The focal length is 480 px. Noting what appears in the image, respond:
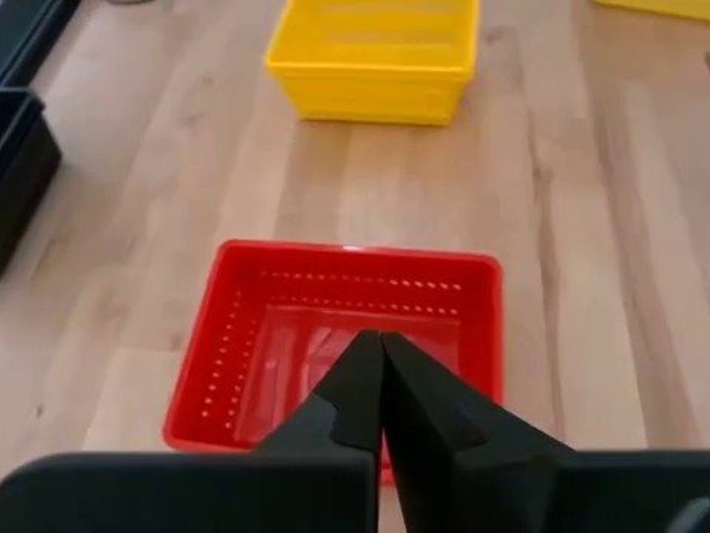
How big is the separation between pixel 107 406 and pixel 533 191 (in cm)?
32.6

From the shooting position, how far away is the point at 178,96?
1.459 feet

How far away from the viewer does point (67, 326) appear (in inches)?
13.09

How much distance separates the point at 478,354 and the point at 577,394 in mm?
75

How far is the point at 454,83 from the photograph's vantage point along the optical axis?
0.341 metres

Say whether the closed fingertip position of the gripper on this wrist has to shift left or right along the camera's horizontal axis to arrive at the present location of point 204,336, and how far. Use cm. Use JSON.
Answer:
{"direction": "left", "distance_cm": 8.7}

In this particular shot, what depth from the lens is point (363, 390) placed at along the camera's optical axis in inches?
2.91

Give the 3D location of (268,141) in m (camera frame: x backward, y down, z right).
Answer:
(-0.403, -0.106, -0.073)

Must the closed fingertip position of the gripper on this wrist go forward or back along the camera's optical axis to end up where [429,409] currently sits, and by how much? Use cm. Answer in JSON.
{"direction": "back", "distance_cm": 4.2}

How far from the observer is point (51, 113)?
45.4cm

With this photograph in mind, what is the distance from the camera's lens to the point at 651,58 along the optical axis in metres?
0.406

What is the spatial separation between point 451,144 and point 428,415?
34.1cm

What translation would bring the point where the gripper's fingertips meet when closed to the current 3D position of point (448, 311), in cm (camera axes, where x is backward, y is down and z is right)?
(-17.4, 0.6, 4.9)

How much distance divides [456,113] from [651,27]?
195mm

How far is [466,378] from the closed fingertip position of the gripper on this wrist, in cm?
16.7

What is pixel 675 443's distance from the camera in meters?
0.260

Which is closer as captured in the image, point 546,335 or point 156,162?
point 546,335

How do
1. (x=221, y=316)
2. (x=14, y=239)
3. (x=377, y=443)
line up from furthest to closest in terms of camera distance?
1. (x=14, y=239)
2. (x=221, y=316)
3. (x=377, y=443)

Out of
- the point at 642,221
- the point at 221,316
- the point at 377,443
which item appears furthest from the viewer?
the point at 642,221

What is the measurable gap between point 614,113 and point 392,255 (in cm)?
24.7

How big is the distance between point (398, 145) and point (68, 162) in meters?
0.292

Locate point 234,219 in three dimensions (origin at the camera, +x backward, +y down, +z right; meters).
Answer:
(-0.365, -0.036, -0.093)

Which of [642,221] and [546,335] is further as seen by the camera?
[642,221]

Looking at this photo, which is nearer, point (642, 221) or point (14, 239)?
point (642, 221)

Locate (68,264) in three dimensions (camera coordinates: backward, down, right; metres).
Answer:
(-0.361, -0.002, -0.222)

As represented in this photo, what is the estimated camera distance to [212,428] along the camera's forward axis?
0.260 meters

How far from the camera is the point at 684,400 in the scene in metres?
0.271
